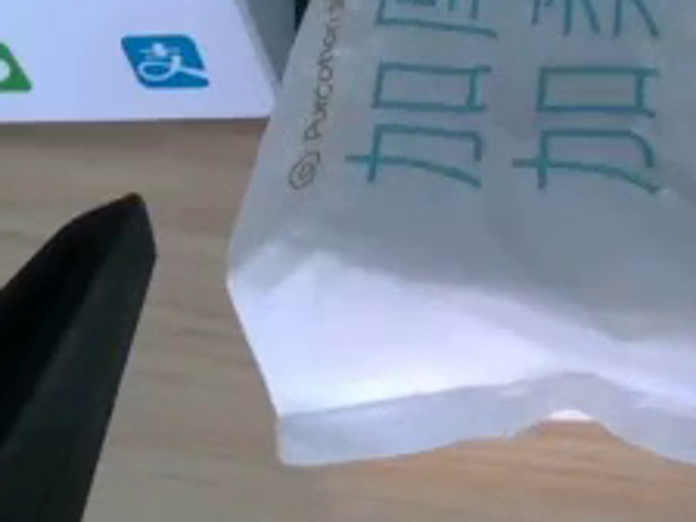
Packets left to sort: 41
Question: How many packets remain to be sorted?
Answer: There are 41 packets left to sort.

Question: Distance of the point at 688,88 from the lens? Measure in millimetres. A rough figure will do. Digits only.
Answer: 171

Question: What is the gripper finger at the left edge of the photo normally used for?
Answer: Grasping and holding objects.

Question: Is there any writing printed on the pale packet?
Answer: Yes, there is.

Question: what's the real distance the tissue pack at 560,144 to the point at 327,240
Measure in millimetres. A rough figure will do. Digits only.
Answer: 43

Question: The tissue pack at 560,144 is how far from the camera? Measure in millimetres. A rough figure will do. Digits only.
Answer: 171

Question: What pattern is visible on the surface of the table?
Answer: Wood grain.

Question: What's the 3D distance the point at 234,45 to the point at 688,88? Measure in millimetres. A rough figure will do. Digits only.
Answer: 111

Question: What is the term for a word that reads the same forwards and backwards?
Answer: A palindrome.

